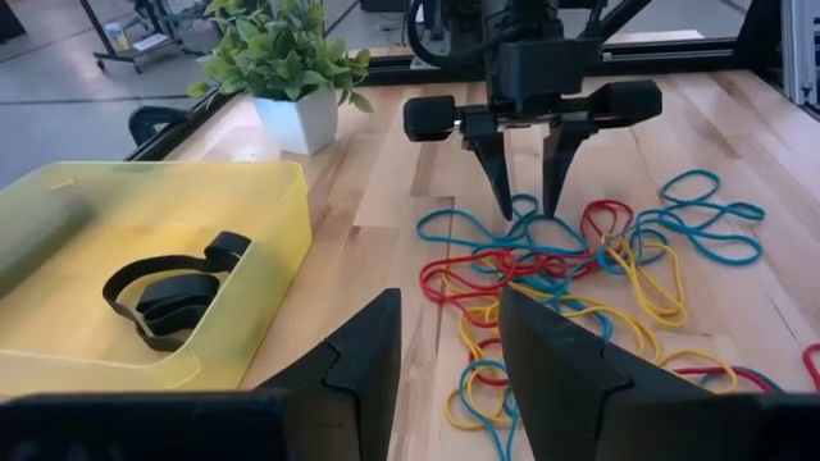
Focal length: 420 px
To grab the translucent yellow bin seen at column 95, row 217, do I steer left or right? left
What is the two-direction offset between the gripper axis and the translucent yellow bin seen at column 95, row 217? left: 31.6 centimeters / down: 6.3 centimeters
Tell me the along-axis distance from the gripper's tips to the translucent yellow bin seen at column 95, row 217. about 27.7 centimeters
